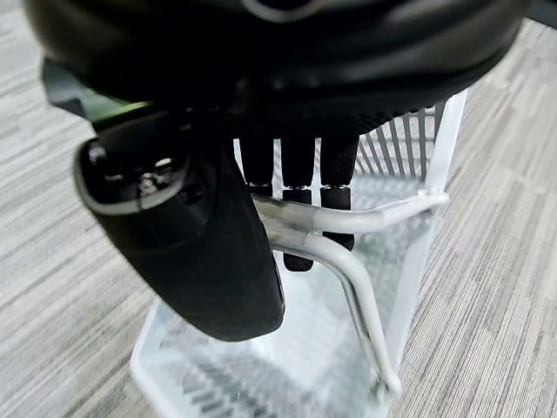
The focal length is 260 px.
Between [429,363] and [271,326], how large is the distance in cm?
62.8

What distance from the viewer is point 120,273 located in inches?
25.21

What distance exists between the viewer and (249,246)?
0.237 feet

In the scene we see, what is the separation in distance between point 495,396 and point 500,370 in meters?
0.06

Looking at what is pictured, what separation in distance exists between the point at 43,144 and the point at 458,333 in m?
1.33

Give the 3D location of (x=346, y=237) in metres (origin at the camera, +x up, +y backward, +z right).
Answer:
(-0.009, -0.116, 0.031)

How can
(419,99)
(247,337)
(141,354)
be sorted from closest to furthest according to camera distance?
(419,99), (247,337), (141,354)

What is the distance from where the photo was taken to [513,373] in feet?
1.82

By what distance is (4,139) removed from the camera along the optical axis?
0.88 metres

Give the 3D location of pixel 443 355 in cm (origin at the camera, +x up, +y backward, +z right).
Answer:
(-30.0, -56.7, 36.0)

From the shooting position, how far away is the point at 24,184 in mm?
783

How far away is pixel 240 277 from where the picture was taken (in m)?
0.07

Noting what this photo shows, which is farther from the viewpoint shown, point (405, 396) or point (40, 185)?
point (40, 185)

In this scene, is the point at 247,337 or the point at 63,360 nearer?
the point at 247,337

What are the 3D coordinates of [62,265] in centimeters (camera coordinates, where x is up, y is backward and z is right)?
(-11.7, -64.6, -53.3)

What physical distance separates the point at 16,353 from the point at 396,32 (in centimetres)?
81.6

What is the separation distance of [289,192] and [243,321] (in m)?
0.09

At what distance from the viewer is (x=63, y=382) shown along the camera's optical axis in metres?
0.52

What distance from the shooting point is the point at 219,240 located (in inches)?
2.56

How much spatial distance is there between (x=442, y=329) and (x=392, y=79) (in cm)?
70.3

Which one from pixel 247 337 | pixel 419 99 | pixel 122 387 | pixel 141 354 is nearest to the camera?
pixel 419 99

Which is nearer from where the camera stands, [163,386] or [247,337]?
[247,337]

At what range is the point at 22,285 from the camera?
61.5 centimetres
